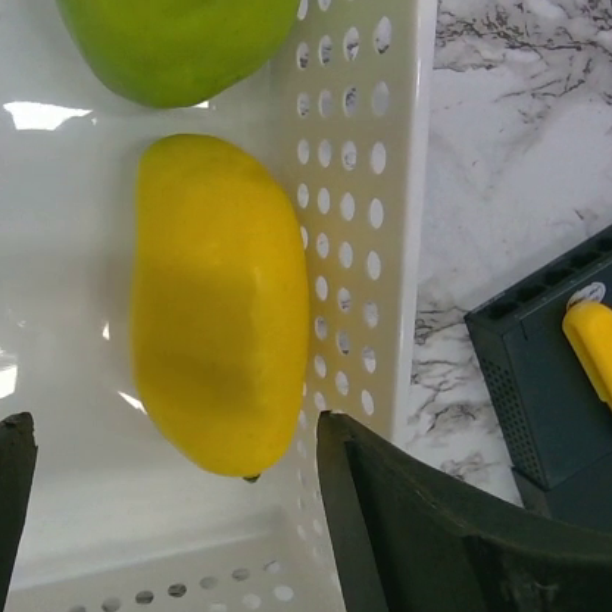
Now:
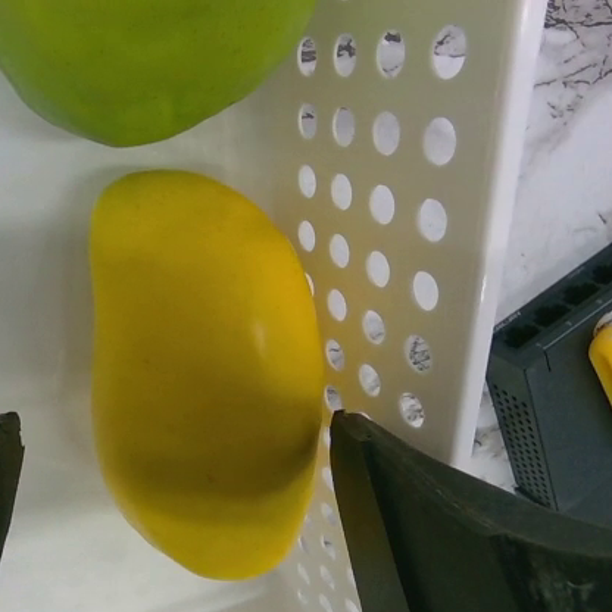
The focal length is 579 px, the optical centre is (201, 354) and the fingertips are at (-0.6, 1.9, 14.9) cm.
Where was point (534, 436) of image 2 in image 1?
[521, 412]
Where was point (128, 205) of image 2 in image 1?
[165, 160]
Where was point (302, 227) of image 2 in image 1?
[300, 195]
